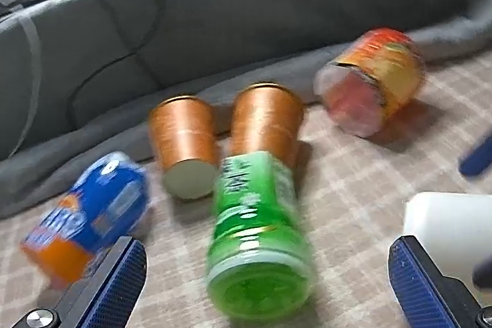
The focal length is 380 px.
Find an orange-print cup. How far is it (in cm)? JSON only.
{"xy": [374, 81], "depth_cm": 33.5}
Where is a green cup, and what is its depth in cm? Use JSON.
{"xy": [260, 230], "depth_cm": 22.3}
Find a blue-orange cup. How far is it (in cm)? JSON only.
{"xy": [90, 217], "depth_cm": 27.5}
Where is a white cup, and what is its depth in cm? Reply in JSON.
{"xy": [473, 230], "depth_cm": 17.4}
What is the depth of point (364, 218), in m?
0.294
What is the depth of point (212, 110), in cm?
40.7
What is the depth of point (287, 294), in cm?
21.9
